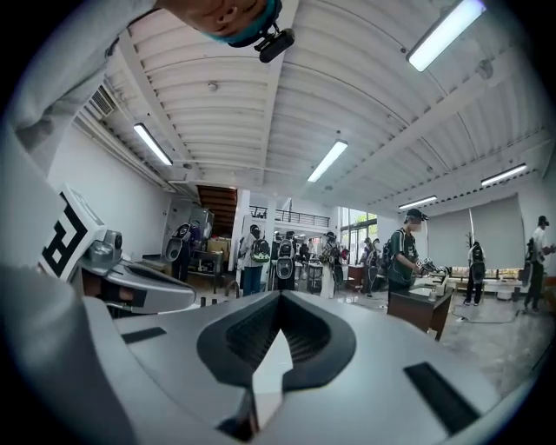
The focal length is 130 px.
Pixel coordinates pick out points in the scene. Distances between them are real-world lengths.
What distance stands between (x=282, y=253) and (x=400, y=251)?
2.107 m

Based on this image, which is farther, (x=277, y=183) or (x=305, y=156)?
(x=277, y=183)

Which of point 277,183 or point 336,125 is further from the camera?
point 277,183

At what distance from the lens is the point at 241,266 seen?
8.802 ft

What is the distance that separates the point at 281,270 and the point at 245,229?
7.744ft

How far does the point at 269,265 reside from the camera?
3274 mm

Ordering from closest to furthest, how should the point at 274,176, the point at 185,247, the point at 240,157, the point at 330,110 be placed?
the point at 330,110 < the point at 185,247 < the point at 240,157 < the point at 274,176

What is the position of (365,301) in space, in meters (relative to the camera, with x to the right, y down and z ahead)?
(2.144, 1.909, 2.647)

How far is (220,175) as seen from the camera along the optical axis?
3403mm

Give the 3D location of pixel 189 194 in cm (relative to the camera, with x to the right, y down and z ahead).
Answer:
(-316.1, -108.6, 398.1)

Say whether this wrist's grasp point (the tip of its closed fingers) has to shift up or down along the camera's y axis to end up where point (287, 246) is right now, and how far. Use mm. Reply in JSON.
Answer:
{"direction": "down", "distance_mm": 409}

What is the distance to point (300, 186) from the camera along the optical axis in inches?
147.20

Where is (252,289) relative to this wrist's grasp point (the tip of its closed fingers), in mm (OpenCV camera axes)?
(-533, 1223, 2275)

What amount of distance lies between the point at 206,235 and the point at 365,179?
14.844ft

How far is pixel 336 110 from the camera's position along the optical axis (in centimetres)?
135.3

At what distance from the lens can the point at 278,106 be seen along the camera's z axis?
1.433 meters

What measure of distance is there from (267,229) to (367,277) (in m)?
3.280

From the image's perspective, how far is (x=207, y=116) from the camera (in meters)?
1.556

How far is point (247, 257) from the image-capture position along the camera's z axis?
2.420m

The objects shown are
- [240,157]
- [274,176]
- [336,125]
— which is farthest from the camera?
[274,176]

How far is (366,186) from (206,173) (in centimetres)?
453.8

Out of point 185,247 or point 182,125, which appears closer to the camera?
point 182,125

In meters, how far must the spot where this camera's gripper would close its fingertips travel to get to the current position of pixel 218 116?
2.474

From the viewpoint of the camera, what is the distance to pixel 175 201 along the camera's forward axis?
4.127 meters

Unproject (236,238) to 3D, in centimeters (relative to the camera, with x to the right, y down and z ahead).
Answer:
(-123.9, 38.8, 362.7)

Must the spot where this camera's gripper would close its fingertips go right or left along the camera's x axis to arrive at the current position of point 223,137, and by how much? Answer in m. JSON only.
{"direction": "left", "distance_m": 1.040}

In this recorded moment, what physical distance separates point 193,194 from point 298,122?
13.915ft
